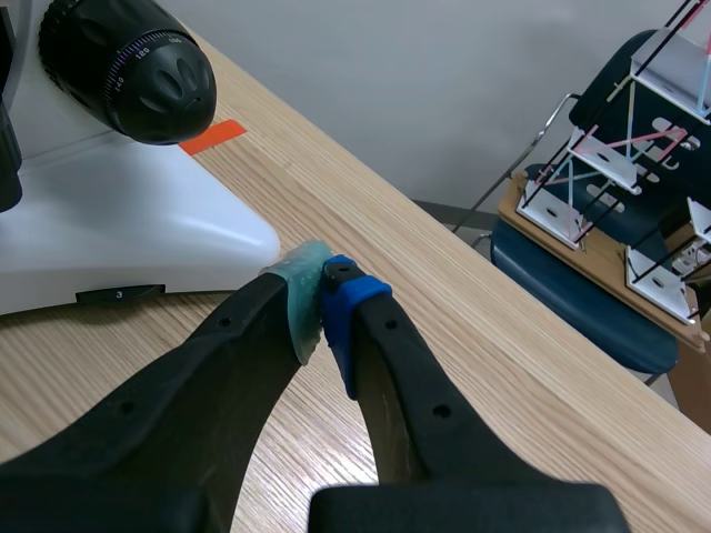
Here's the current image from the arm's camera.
**Checking: how far is the point at 498,19 from the point at 437,388? Measure in mm. A rough figure will do.**
1146

**Checking: how far is the point at 34,220 from the point at 262,59? Measure in mm. A rough figure will do.**
926

**Checking: how far is the point at 267,68 from the point at 622,28? Measure in mm. A rough figure will do.**
863

**Tell me the distance between the camera and the point at 622,28. Measure in mm. A rough figure will do.**
1040

